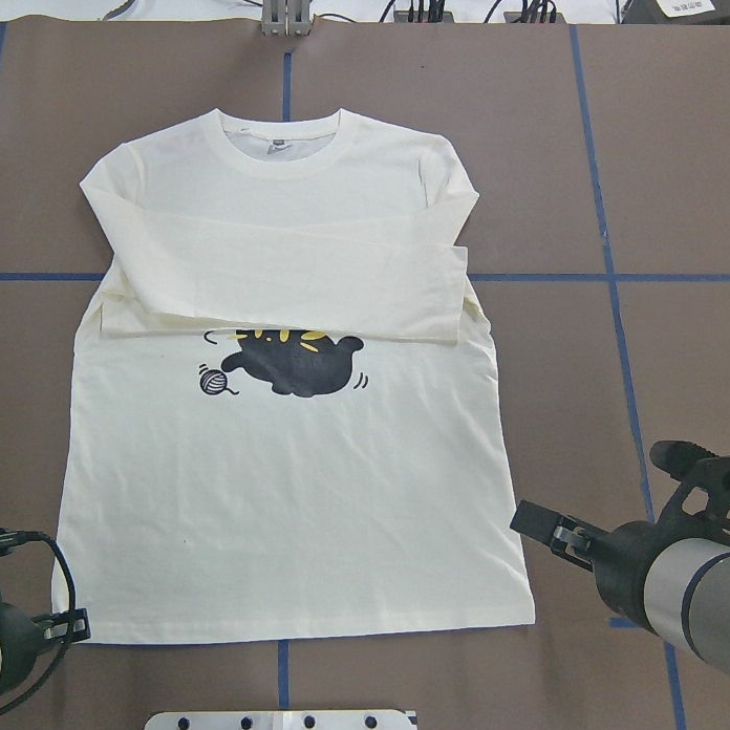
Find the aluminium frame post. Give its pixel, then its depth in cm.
(286, 12), 99.1 cm
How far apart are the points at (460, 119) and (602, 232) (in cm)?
23.9
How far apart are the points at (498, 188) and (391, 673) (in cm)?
59.8
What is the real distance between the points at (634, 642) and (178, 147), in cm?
78.9
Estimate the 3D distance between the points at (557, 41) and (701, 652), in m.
0.863
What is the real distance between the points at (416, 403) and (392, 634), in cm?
24.9
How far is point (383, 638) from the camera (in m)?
0.751
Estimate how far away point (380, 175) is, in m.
0.945
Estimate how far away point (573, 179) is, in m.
0.952
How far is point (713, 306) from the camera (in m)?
0.893
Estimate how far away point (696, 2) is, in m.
1.106
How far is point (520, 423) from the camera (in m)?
0.834
